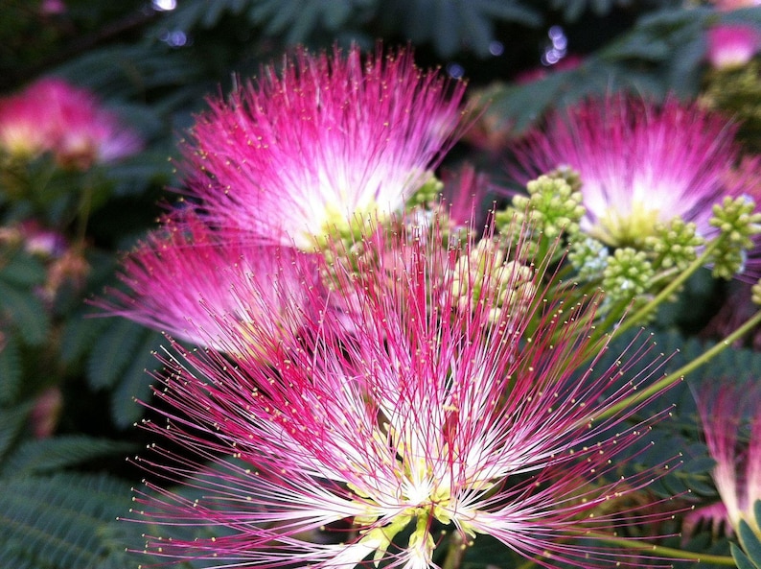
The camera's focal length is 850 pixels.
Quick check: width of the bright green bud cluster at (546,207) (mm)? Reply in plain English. The true width of the bright green bud cluster at (546,207) is 14 mm.
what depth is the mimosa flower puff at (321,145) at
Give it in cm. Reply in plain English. From the viewpoint of this photo, the mimosa flower puff at (321,145) is 14.3 cm away.
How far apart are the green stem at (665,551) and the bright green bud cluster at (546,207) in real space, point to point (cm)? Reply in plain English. The real-world distance between the green stem at (665,551) and the bright green bud cluster at (546,207) is approximately 5.4 cm.
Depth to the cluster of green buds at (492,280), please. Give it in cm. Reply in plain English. The cluster of green buds at (492,280) is at a depth of 11.7 cm.
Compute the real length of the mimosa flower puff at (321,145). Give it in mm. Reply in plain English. Based on the photo, the length of the mimosa flower puff at (321,145) is estimated at 49 mm.
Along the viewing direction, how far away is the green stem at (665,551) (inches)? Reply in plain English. The camera sees the green stem at (665,551) at a depth of 4.8 in.
